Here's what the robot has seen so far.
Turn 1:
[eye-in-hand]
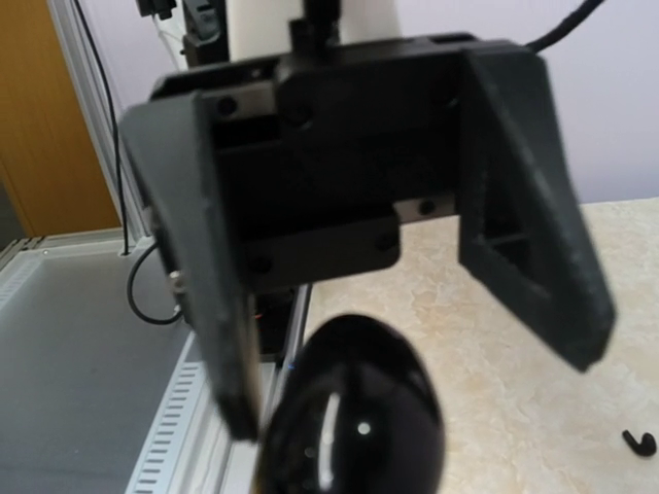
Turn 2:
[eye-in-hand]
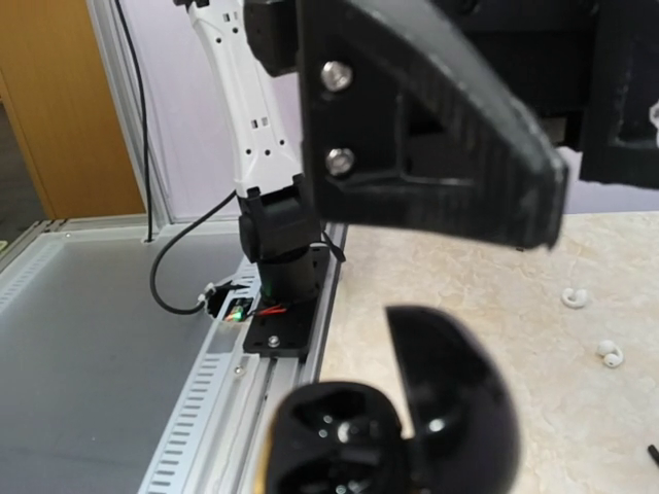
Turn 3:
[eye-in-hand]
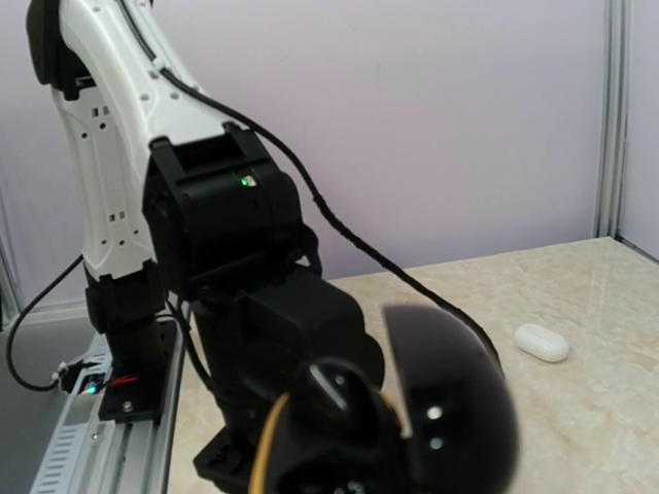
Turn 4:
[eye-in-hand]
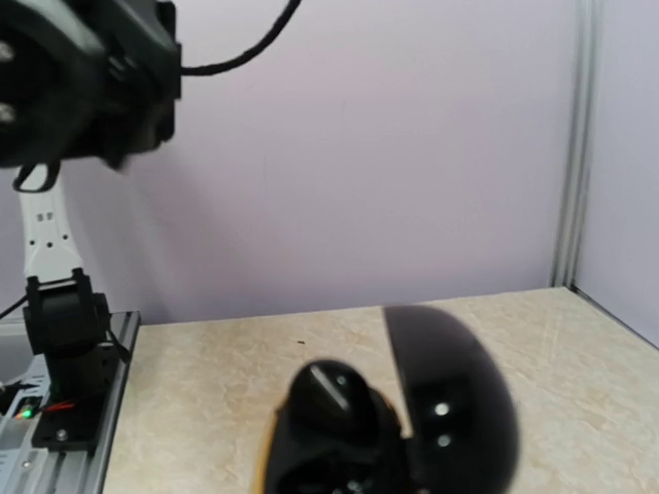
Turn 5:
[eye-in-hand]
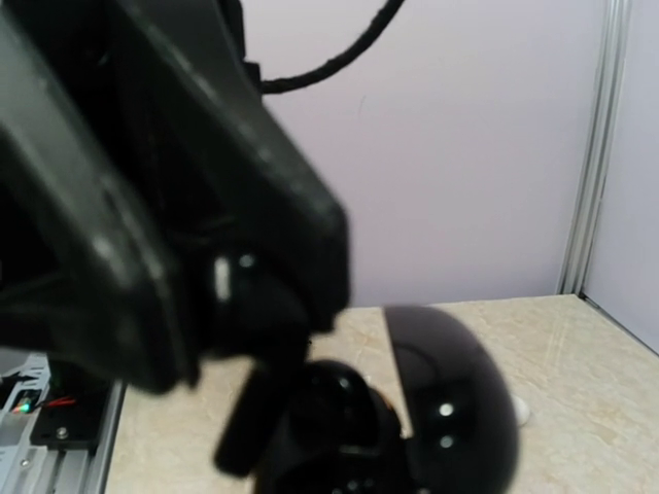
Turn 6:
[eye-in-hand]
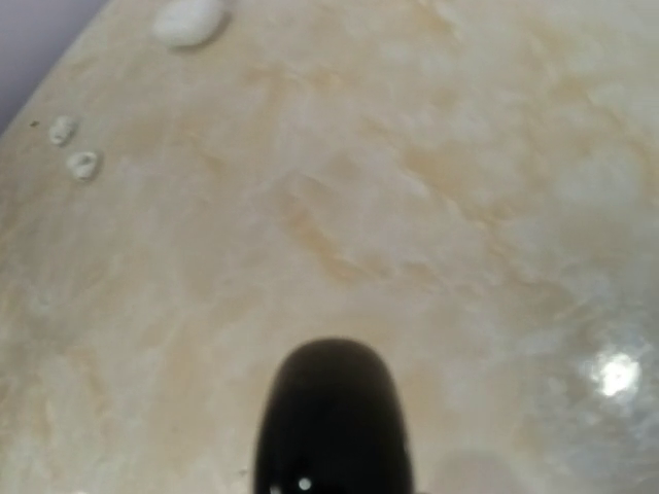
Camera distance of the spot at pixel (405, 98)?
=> 0.220 m
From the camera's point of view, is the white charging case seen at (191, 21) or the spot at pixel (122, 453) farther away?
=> the white charging case seen at (191, 21)
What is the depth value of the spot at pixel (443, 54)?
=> 0.219 m
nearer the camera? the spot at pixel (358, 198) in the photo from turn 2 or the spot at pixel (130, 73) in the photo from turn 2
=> the spot at pixel (358, 198) in the photo from turn 2
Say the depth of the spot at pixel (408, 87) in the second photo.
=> 0.096 m
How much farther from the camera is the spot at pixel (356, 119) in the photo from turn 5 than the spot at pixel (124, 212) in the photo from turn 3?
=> 0.235 m
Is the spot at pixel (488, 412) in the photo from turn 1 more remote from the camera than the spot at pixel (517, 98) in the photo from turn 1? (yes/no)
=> yes
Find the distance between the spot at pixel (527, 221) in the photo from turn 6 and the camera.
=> 0.166 m
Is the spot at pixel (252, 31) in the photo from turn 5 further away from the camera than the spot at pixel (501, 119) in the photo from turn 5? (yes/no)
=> no
